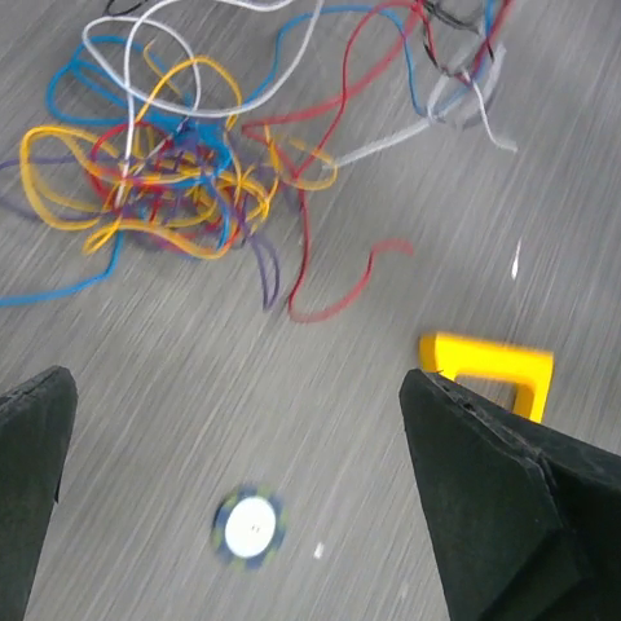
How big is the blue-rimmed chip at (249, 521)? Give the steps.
Physical size ≈ 4.0 cm
Opposite edges: (239, 565), (258, 488)
Size in the image = √((258 - 239)² + (565 - 488)²) = 79 px
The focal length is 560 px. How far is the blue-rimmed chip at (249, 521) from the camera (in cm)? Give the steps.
Depth = focal length × physical size / size in the image = 560 × 4.0 / 79 = 28.4 cm
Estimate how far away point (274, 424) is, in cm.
30.5
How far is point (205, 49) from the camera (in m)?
0.32
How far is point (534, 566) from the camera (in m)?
0.08
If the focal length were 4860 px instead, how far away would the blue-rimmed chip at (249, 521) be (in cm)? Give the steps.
Depth = focal length × physical size / size in the image = 4860 × 4.0 / 79 = 246.1 cm
